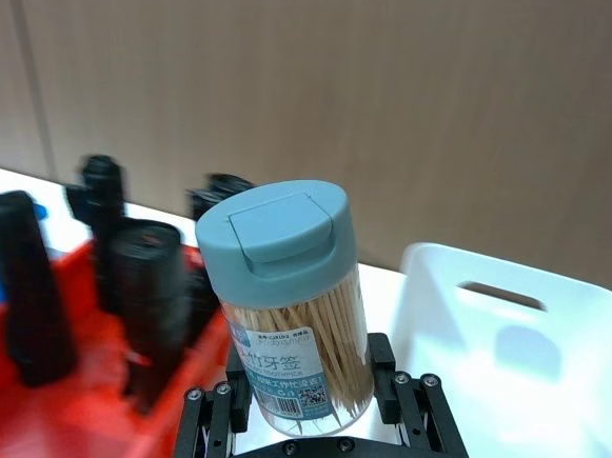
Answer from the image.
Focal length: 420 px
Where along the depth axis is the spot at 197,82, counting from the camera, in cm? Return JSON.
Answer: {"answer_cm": 50.8}
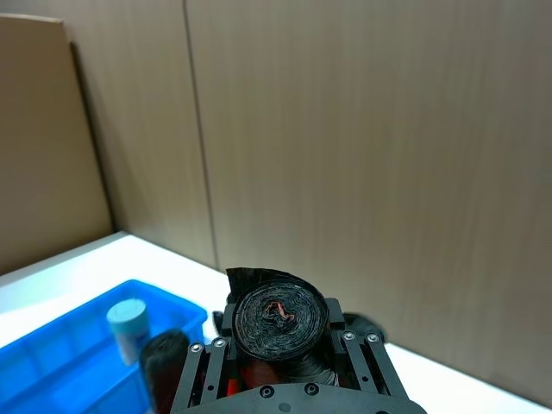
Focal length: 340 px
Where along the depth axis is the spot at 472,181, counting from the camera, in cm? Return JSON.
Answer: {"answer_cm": 35.6}
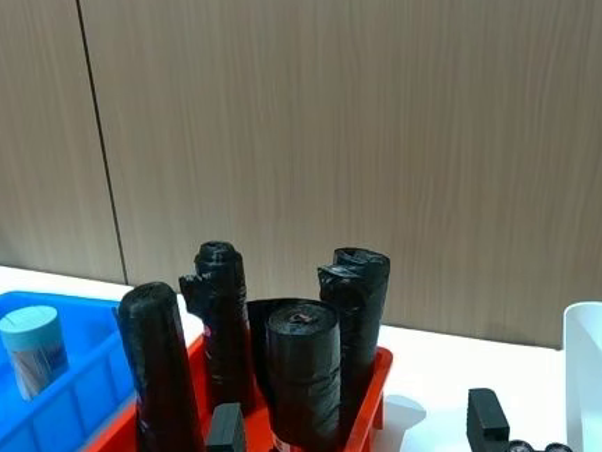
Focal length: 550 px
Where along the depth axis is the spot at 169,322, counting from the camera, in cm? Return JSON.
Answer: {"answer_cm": 37.4}
